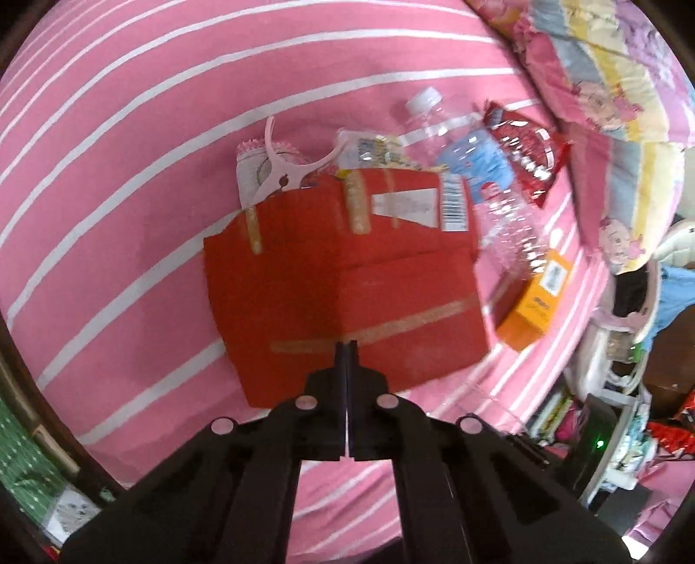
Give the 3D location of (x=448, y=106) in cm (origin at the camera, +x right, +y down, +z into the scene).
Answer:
(11.9, -20.4, 24.4)

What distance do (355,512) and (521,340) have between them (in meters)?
0.288

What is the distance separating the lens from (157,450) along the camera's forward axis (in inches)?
6.10

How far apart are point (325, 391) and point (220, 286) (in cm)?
10.4

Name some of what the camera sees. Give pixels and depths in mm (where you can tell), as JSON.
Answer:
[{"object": "red snack wrapper", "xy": [526, 152], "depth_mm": 226}, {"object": "pink striped bed", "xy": [130, 130]}, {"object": "flattened red cardboard box", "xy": [343, 282], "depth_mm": 140}, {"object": "clear plastic bottle", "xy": [487, 174]}, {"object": "pink clothes peg", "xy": [282, 174], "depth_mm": 160}]

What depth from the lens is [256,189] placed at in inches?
6.67

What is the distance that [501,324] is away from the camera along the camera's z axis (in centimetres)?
27.8

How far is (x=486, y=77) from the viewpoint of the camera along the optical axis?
10.68 inches

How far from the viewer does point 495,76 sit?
0.280 m

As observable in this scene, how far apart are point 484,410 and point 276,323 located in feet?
1.056

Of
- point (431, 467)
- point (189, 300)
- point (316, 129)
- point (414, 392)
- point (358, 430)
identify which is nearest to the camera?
point (431, 467)

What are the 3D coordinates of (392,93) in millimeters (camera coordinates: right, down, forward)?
(46, -189, 215)

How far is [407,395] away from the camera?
0.808ft

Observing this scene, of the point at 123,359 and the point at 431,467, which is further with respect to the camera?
the point at 123,359

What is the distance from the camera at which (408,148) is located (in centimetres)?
22.4

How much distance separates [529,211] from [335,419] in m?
0.276

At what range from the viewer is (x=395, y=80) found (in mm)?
216

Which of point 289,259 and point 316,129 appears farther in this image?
point 316,129
